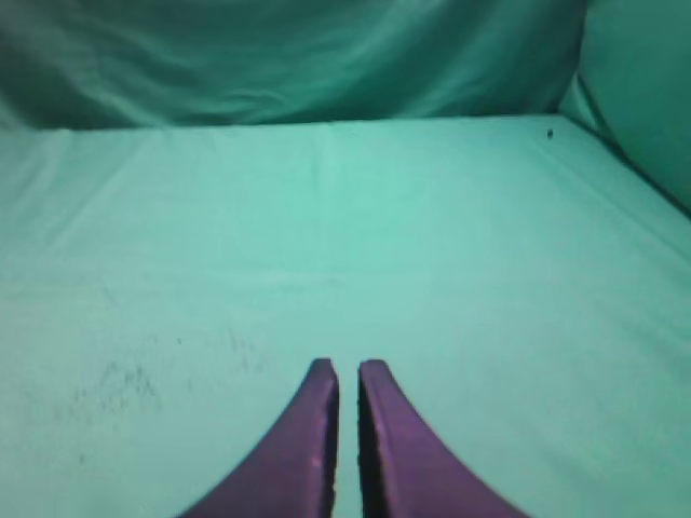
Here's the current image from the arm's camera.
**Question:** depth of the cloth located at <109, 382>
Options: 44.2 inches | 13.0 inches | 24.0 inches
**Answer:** 13.0 inches

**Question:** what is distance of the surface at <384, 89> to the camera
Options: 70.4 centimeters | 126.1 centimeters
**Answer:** 70.4 centimeters

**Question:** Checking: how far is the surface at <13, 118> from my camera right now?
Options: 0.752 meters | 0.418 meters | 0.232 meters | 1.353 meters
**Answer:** 0.752 meters

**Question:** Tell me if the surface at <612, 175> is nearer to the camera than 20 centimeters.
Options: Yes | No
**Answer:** No

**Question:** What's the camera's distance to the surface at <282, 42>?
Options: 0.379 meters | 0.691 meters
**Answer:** 0.691 meters

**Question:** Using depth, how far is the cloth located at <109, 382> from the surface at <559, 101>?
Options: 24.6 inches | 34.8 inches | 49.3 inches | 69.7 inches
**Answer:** 24.6 inches

